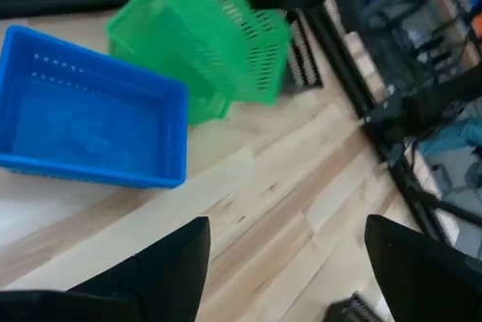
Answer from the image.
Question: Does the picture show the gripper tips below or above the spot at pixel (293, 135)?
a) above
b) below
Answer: b) below

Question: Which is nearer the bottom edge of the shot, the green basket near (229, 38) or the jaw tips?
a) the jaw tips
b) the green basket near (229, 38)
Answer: a) the jaw tips

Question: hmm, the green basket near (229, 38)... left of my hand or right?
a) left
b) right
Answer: a) left

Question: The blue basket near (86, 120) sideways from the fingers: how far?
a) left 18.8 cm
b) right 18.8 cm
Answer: a) left 18.8 cm

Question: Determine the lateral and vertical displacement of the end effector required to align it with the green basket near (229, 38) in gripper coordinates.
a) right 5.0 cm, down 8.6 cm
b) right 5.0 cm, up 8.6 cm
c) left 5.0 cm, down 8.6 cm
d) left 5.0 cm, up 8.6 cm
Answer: d) left 5.0 cm, up 8.6 cm

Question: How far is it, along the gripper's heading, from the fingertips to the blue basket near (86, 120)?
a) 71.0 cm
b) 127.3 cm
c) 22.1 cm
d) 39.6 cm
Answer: c) 22.1 cm

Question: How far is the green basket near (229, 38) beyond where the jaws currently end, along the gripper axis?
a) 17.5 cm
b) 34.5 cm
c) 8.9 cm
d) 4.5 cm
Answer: b) 34.5 cm

